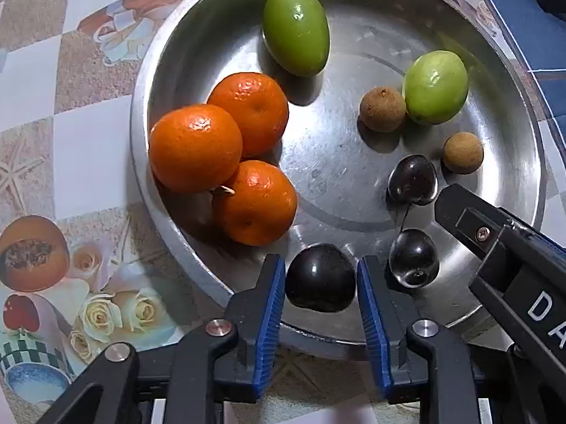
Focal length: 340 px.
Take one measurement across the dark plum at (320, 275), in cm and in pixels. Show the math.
Real size: about 2.5 cm
Endpoints: (320, 243), (320, 312)
Size in pixels = 312 - 243 = 69 px
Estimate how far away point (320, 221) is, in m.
0.167
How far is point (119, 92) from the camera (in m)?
0.159
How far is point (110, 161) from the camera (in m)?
0.148
